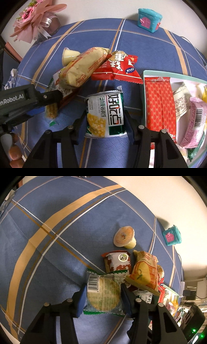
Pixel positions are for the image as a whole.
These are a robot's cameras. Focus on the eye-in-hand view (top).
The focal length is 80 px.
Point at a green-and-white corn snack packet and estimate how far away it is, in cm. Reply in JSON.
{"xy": [106, 113], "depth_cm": 9.9}
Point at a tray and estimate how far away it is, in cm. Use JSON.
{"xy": [172, 75], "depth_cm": 10.6}
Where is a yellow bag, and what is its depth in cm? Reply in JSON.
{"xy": [82, 68], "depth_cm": 9.5}
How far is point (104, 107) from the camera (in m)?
0.102
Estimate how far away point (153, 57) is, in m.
0.149
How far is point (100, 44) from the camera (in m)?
0.180
